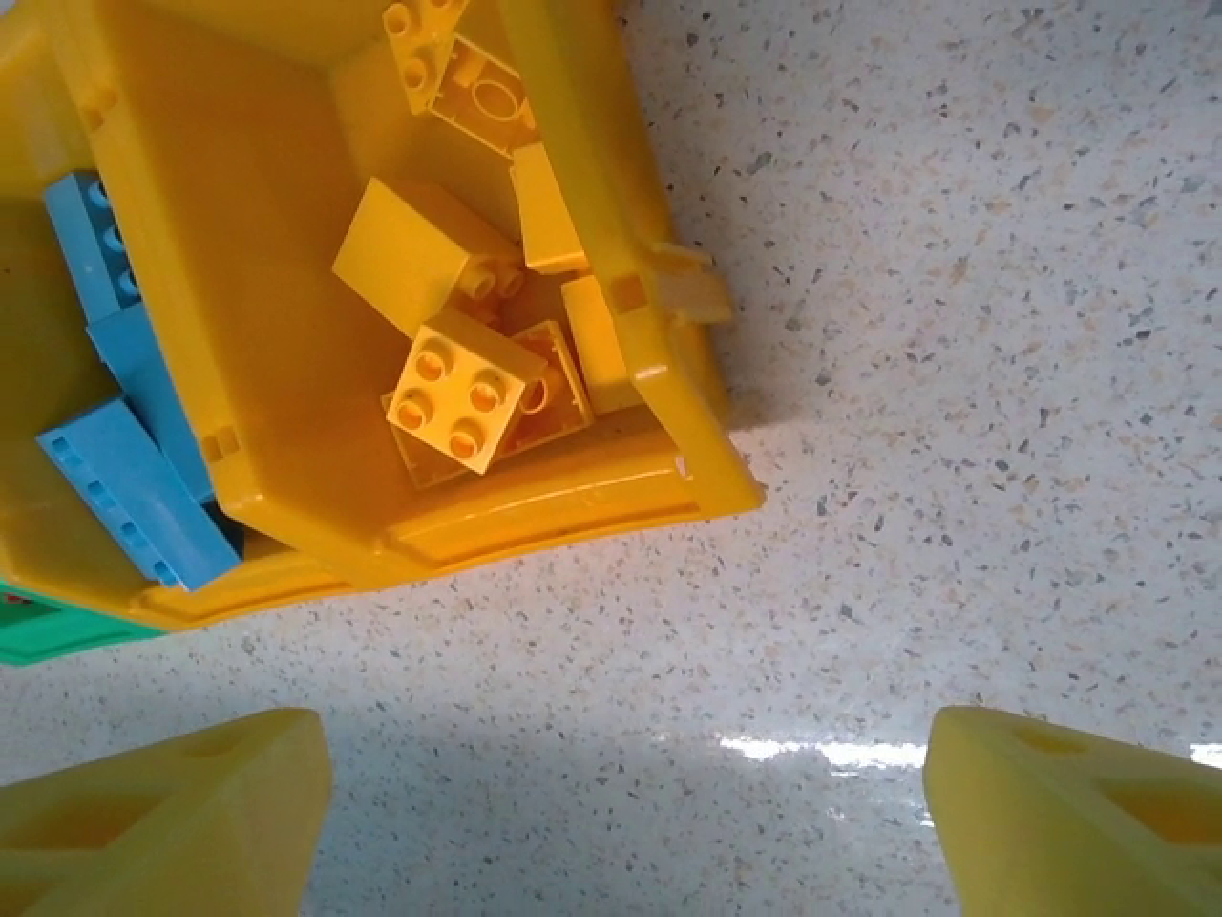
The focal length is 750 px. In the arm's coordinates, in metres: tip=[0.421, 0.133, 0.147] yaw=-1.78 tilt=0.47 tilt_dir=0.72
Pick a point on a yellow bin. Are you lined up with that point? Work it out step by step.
Yellow bin: at (235, 125)
Going straight down, the gripper lands at: (802, 504)
Gap right in the image ≈ -0.149 m
Gap up in the image ≈ 0.108 m
Image right, in the arm's axes = (cos(yaw), sin(yaw)) = (cos(-1.78), sin(-1.78)) = (-0.208, -0.978)
Image up, in the arm's axes = (-sin(yaw), cos(yaw)) = (0.978, -0.208)
Move = gap right × image right + gap up × image up = -0.149 × (-0.208, -0.978) + 0.108 × (0.978, -0.208) = (0.137, 0.123) m
Goal = tip + move = (0.421, 0.133) + (0.137, 0.123) = (0.558, 0.256) m
Distance to move = √(0.137² + 0.123²) = 0.184 m
Lined up (within 0.02 m)? 0.184 ≥ 0.02, so no
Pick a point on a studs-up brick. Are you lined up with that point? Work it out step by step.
Studs-up brick: at (172, 535)
Going straight down, the gripper lands at: (802, 504)
Gap right in the image ≈ -0.186 m
Gap up in the image ≈ -0.011 m
Image right, in the arm's axes = (cos(yaw), sin(yaw)) = (cos(-1.78), sin(-1.78)) = (-0.208, -0.978)
Image up, in the arm's axes = (-sin(yaw), cos(yaw)) = (0.978, -0.208)
Move = gap right × image right + gap up × image up = -0.186 × (-0.208, -0.978) + (-0.011) × (0.978, -0.208) = (0.028, 0.184) m
Goal = tip + move = (0.421, 0.133) + (0.028, 0.184) = (0.449, 0.317) m
Distance to move = √(0.028² + 0.184²) = 0.186 m
Lined up (within 0.02 m)? 0.186 ≥ 0.02, so no
